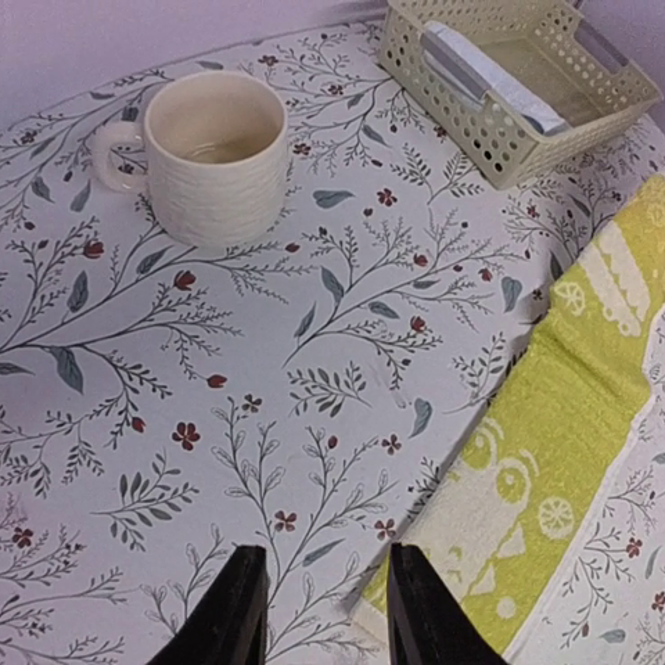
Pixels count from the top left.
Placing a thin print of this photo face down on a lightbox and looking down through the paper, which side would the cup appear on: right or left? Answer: Right.
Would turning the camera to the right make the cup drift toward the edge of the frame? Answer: Yes.
